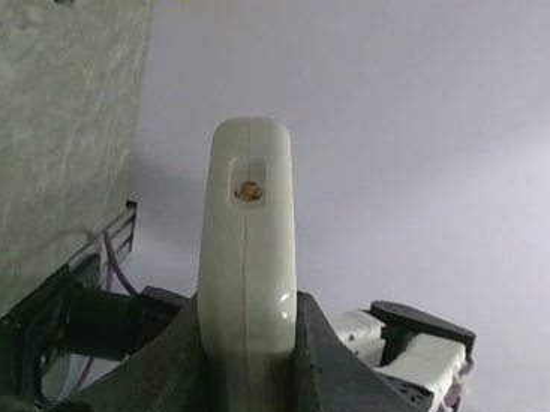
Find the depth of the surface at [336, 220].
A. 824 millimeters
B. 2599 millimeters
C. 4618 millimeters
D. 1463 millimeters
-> A
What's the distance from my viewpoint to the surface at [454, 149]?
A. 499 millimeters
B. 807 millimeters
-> B
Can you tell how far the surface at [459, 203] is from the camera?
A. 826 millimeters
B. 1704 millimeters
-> A
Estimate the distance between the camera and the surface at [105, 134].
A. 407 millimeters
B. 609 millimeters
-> B
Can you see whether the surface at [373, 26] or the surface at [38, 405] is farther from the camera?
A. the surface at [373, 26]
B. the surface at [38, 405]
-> A
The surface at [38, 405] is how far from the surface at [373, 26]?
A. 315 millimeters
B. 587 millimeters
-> B
